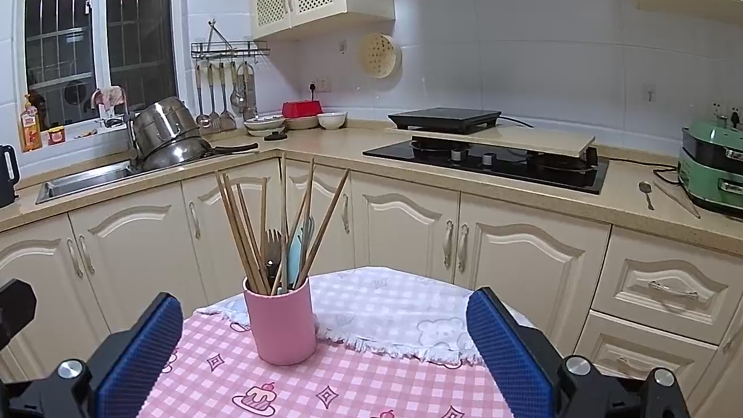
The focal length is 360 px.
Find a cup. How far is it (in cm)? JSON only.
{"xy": [282, 320], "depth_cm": 39.7}
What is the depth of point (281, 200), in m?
1.515
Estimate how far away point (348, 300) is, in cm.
54.8
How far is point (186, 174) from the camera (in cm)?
121.8
